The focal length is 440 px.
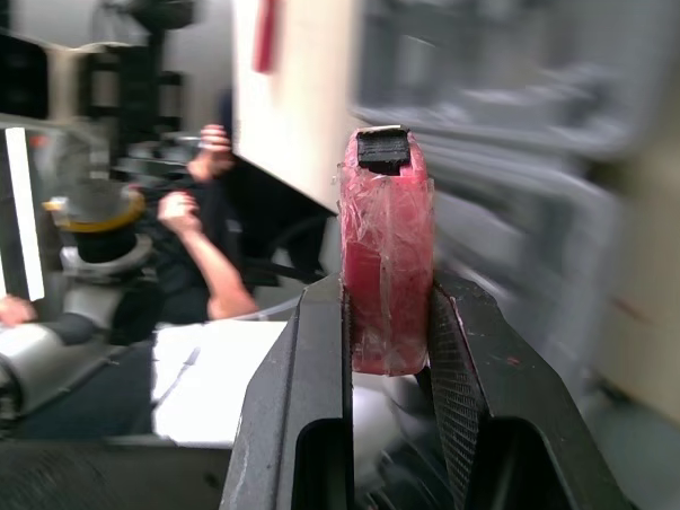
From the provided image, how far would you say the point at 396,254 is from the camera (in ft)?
0.28

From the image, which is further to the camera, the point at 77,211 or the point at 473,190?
the point at 77,211

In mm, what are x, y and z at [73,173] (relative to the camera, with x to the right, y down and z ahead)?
(-197, -61, 327)

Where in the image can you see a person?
[200, 239]

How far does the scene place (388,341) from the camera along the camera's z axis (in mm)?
90

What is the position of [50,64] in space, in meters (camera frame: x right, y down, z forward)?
(-0.158, -0.104, 0.240)

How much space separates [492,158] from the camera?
0.18 meters

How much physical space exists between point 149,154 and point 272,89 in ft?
0.93

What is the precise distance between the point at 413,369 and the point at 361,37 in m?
0.25

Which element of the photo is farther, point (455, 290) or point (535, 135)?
point (535, 135)

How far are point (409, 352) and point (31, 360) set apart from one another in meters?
0.37

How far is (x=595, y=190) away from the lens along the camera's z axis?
0.14 m

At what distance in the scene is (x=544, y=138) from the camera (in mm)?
157

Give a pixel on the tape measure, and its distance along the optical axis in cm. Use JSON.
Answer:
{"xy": [387, 263], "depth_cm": 8.6}

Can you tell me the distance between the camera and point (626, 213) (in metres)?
0.14

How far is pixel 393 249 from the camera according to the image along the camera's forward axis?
0.280 ft

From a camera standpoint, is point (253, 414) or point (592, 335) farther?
point (592, 335)

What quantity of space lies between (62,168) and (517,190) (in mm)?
313

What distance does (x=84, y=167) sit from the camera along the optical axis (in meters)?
0.33
